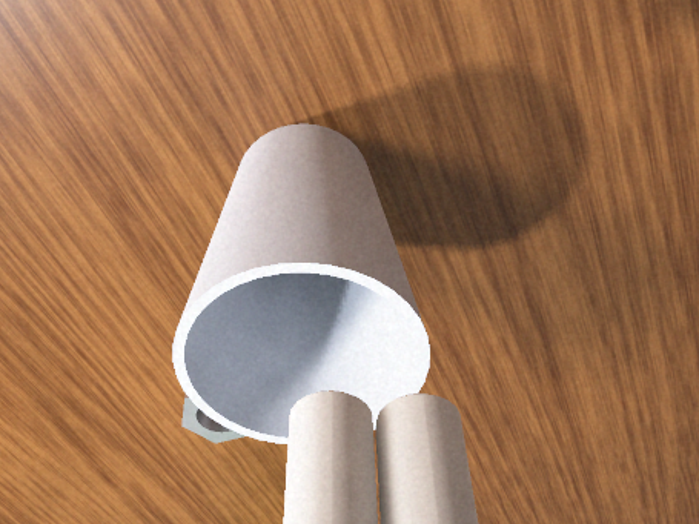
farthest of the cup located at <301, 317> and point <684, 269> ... point <684, 269>
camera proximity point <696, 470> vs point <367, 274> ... point <367, 274>
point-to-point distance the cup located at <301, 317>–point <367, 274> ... 7 cm
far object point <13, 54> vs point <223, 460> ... point <223, 460>
